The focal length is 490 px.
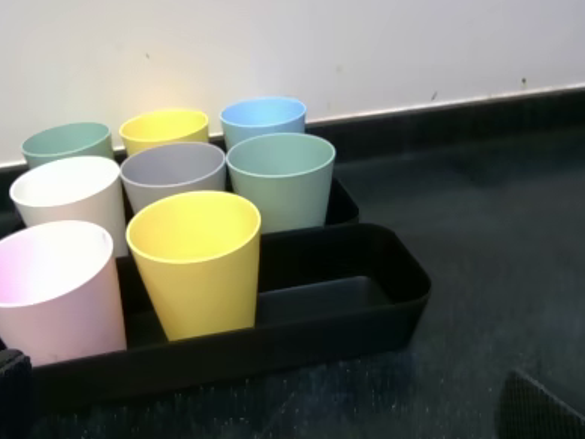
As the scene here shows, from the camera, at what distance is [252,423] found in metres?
0.263

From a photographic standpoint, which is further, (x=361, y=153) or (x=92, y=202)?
(x=361, y=153)

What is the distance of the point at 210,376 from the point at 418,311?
0.124m

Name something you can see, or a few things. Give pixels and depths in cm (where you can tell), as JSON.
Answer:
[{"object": "pink cup", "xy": [50, 291]}, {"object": "yellow cup", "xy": [198, 261], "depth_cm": 24.2}]

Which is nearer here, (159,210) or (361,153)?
(159,210)

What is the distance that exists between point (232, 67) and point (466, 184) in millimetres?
262

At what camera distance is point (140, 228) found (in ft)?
0.926

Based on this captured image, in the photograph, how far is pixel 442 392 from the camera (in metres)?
0.282

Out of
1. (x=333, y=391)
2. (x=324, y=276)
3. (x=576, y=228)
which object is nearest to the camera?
(x=333, y=391)

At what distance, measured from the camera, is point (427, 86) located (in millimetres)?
569

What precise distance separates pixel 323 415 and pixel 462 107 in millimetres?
422

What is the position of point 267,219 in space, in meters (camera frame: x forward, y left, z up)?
(0.354, 0.019, 0.000)

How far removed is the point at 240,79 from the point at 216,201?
0.245 m

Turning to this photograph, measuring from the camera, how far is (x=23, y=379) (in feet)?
0.289

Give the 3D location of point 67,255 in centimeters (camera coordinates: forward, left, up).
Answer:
(27.8, 13.5, -2.2)

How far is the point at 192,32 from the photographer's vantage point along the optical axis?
47.5 cm

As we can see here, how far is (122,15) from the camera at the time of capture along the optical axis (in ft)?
1.480

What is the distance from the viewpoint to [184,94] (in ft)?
1.642
